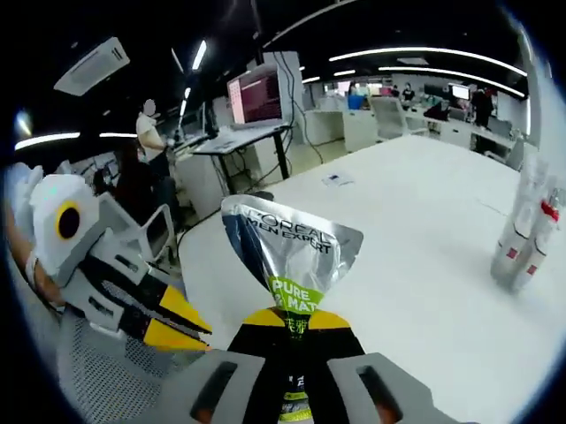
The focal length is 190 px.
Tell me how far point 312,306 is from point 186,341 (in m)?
0.10

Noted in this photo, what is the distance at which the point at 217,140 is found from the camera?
0.63 meters

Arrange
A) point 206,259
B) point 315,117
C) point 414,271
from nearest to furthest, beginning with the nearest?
point 414,271 < point 206,259 < point 315,117

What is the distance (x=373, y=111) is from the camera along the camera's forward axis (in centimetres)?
159.3

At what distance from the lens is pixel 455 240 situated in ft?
0.72

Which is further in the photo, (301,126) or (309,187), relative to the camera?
(301,126)

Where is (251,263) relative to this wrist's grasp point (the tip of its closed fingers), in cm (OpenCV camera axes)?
(-3.5, -3.3, -3.0)

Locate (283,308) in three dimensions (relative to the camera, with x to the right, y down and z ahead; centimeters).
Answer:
(-0.6, 4.4, 8.7)

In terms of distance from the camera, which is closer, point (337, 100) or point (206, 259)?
point (206, 259)

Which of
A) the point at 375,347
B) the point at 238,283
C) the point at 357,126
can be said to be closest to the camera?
the point at 375,347

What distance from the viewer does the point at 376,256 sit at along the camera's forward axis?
0.786 feet

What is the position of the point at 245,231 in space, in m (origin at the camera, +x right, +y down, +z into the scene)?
(-0.027, 0.006, 0.100)

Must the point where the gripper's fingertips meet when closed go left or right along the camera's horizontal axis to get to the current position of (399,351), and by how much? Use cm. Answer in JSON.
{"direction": "right", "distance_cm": 9.2}

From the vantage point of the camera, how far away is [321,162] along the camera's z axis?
8.360ft

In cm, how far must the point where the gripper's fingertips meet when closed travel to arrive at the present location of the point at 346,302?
9.0

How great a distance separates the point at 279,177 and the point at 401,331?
6.599 ft

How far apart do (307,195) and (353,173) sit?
0.16m

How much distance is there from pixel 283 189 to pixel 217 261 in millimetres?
243

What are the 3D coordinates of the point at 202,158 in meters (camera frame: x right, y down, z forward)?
(-0.795, -0.542, 1.400)

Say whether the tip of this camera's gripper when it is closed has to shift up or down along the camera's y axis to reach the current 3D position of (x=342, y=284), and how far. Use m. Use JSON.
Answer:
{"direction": "down", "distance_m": 0.022}

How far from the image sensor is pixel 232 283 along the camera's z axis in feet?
0.80

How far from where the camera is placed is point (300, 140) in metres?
3.79

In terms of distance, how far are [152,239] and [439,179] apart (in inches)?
56.74

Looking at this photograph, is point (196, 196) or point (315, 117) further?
point (315, 117)

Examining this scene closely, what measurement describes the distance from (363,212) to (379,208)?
0.115ft

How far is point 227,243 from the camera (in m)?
0.32

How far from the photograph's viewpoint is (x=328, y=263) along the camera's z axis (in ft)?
0.31
